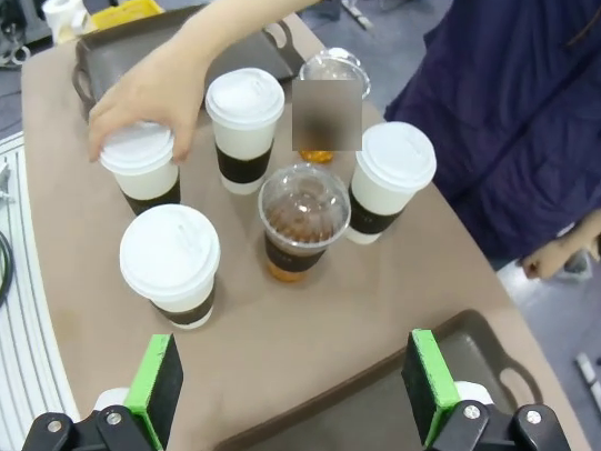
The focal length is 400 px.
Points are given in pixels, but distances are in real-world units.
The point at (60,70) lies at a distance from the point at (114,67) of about 4.7 in.
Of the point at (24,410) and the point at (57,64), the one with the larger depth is the point at (57,64).
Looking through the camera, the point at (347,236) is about 21.7 in away.
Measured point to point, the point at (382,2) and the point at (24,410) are 117.2 in apart.
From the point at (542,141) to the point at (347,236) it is 12.2 in.
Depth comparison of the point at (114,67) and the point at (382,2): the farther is the point at (382,2).
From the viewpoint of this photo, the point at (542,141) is 18.9 in away.
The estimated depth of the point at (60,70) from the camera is 25.1 in.
